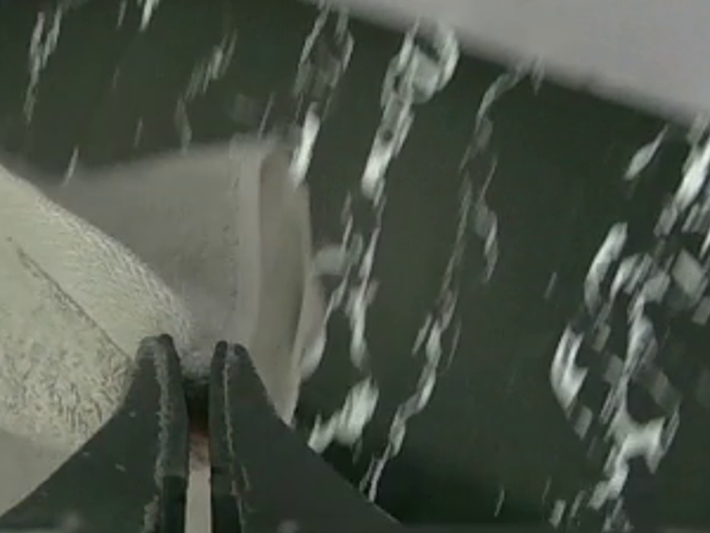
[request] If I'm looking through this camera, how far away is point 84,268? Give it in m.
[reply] From where the picture was taken, point 84,268 is about 0.159 meters away.
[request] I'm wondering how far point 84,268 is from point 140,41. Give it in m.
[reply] Point 84,268 lies at a distance from point 140,41 of about 0.288 meters.
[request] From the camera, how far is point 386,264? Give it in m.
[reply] Measured from the camera, point 386,264 is 0.400 meters away.
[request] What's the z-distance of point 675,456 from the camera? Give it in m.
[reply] The distance from the camera to point 675,456 is 0.388 meters.
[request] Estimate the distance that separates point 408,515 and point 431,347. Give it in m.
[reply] From point 408,515 to point 431,347 it is 0.068 meters.
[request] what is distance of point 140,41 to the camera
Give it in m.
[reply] The photo places point 140,41 at a depth of 0.423 meters.
